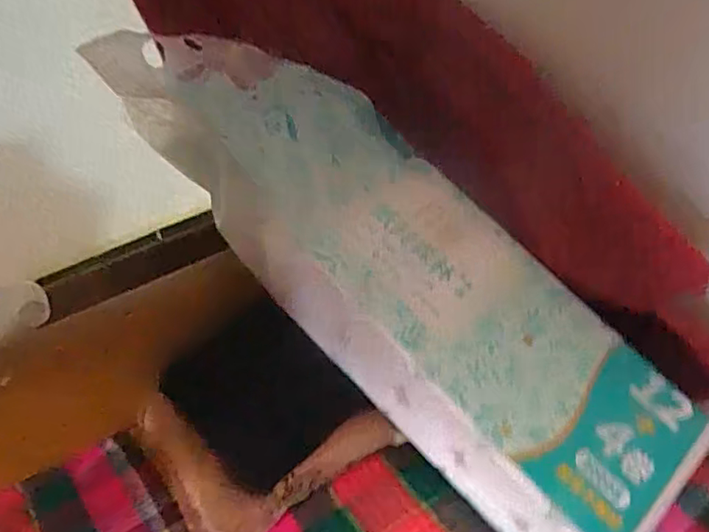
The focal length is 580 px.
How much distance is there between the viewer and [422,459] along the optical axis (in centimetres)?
52.5

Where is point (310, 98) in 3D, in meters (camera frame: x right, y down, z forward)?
(-0.041, -0.159, 0.572)

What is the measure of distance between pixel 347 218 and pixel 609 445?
28.5 centimetres

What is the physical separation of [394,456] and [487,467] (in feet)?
0.37

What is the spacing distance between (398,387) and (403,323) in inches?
2.40

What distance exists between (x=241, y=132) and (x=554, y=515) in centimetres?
40.1

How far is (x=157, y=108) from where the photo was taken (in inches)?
22.17

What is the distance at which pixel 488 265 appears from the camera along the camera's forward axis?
50.6cm

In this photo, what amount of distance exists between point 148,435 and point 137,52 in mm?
371

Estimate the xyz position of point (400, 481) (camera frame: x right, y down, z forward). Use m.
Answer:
(0.043, 0.198, 0.521)

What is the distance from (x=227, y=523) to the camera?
490mm

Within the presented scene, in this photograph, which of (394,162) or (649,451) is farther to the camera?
(394,162)

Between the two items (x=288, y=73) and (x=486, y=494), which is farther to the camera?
(x=288, y=73)

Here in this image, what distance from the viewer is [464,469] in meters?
0.47

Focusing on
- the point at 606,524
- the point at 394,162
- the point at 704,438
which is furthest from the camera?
the point at 394,162

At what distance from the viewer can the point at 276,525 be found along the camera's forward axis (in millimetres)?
486

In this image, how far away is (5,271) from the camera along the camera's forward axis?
131.8cm

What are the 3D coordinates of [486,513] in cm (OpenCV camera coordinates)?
(11.5, 21.6, 49.0)

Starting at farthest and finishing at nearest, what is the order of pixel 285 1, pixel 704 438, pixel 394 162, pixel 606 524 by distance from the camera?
pixel 285 1
pixel 394 162
pixel 704 438
pixel 606 524

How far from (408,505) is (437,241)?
237 millimetres

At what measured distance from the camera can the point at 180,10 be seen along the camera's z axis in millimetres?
1046

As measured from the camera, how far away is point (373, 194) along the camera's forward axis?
53.9 centimetres

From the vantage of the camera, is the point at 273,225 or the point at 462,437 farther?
the point at 273,225
